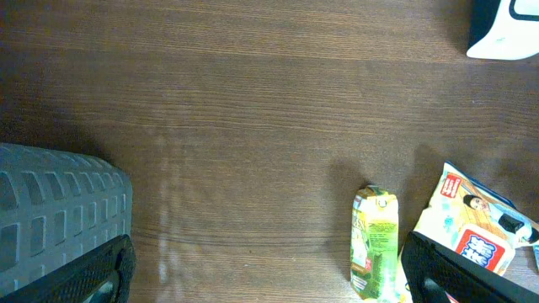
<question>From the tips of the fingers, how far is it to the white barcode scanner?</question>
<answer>The white barcode scanner is 419 millimetres away.</answer>
